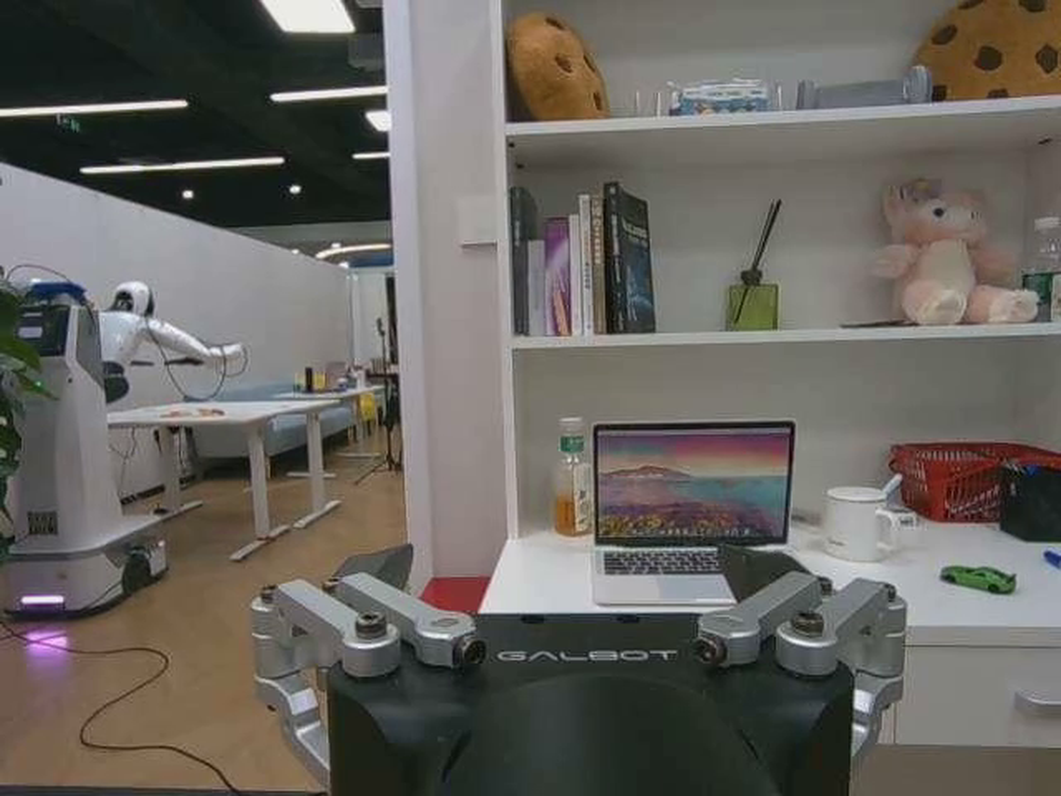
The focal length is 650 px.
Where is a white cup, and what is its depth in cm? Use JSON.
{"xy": [864, 529], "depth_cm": 95.4}
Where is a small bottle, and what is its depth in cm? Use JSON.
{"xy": [572, 480], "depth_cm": 111.3}
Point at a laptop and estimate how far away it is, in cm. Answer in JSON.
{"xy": [680, 488], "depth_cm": 99.7}
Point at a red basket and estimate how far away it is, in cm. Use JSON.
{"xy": [949, 476], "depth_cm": 111.1}
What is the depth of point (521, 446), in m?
1.187
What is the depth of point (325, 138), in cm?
630.7
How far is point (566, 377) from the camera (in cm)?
133.0
